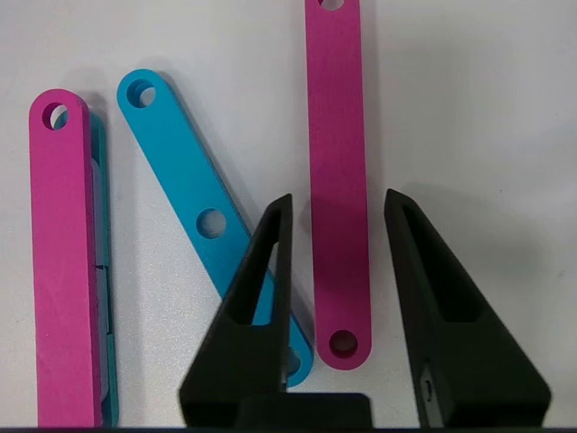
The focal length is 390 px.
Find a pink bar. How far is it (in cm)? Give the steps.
Pixel: (61, 170)
Edge pixels: (33, 259), (94, 257)
Span in the image = sqrt((94 - 33)^2 + (259 - 257)^2) = 61 px
True span ≈ 2.0 cm
Depth = focal length * true span / span in the image = 390 * 2.0 / 61 = 12.8 cm
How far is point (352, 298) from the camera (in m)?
0.12
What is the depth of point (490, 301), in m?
0.12
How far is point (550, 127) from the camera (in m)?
0.13
